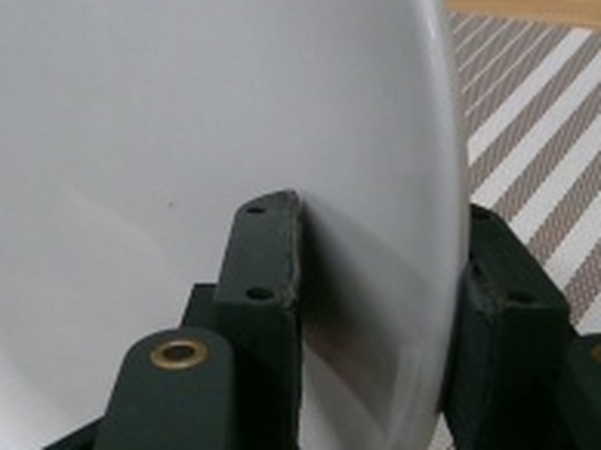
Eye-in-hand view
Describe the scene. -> A smooth, pale dish fills most of the view, with its curved rim running down the right side. Two dark gripper fingers sit on either side of the rim. Beyond it are a striped surface and a bit of light brown at the top right corner.
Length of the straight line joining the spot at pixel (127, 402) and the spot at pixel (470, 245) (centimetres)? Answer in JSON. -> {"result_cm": 4.6}
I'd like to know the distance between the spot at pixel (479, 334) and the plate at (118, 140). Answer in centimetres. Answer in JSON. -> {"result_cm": 9.0}
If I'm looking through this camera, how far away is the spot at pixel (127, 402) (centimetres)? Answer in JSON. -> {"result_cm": 6.2}
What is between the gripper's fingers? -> The rim of a white or pale grey dish is between the fingers.
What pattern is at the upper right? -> There are diagonal stripes alternating between white and a brownish grey.
